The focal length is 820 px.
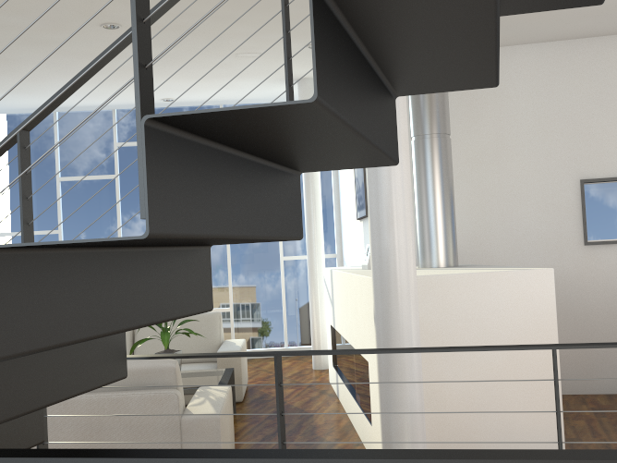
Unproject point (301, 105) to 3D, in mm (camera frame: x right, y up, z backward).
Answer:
(-9, 169, -1101)

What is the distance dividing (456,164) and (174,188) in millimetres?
4194

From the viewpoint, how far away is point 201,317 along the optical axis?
5976 millimetres

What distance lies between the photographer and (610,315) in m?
5.02

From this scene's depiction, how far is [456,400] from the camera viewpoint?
3355 millimetres

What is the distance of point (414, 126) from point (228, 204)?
3136mm

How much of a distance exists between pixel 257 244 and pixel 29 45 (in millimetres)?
3088

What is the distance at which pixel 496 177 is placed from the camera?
5186mm

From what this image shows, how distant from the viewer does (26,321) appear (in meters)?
1.26

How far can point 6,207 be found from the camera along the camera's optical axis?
765 centimetres

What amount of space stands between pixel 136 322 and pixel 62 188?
6386 millimetres

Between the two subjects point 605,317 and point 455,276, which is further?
point 605,317

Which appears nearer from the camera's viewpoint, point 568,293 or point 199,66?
point 568,293

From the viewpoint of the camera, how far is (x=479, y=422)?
11.0ft

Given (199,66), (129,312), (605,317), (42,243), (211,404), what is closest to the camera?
(42,243)

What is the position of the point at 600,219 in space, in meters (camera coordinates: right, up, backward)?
(1.83, 0.08, -5.12)

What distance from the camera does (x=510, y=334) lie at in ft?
11.1

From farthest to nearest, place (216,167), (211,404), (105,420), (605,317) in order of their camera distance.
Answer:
(605,317), (211,404), (105,420), (216,167)

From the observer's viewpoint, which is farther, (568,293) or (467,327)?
(568,293)

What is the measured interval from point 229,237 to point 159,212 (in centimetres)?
32

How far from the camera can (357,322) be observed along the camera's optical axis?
4.03m

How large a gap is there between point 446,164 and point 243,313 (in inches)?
148

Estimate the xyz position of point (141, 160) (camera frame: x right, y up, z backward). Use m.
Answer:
(-0.23, 0.10, -1.13)
